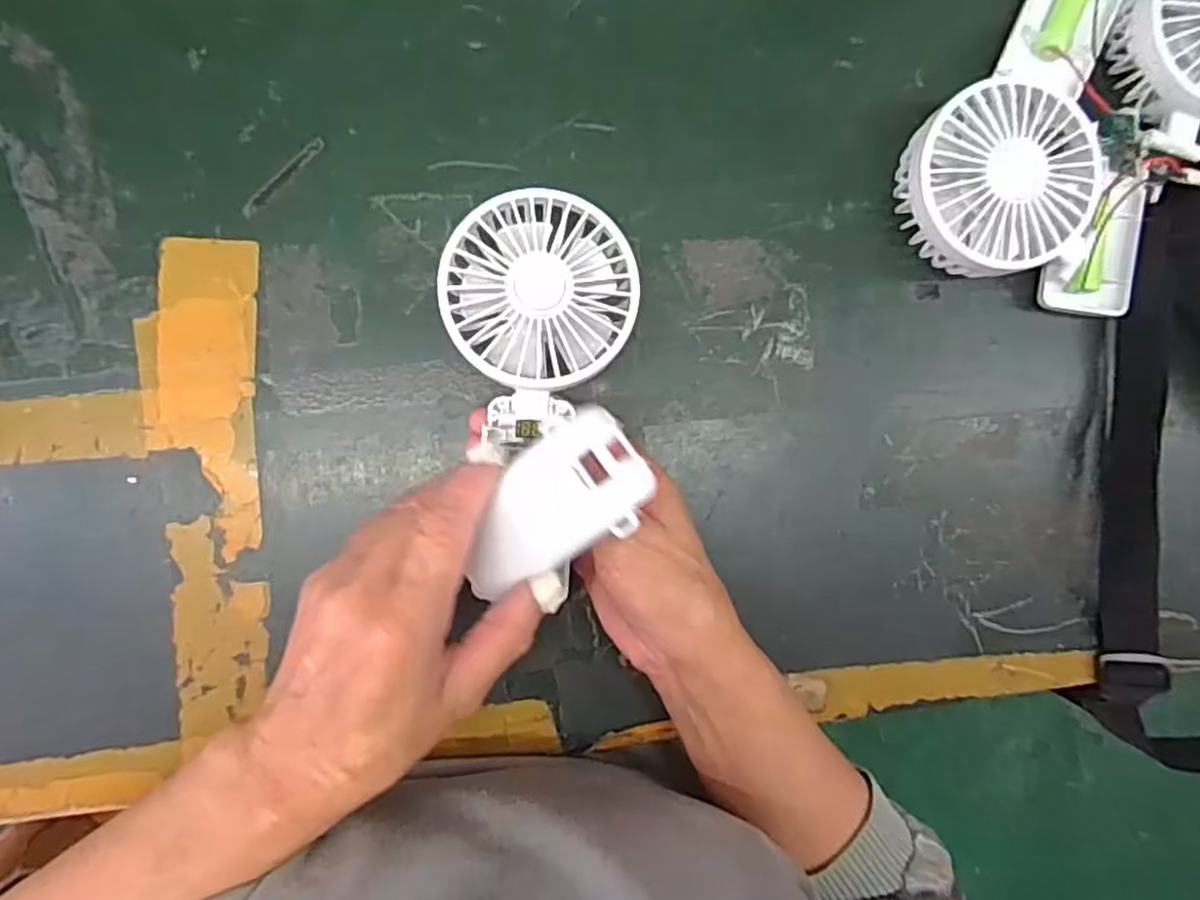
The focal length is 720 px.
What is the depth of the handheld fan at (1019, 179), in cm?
35.8
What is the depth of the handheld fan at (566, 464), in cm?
30.6
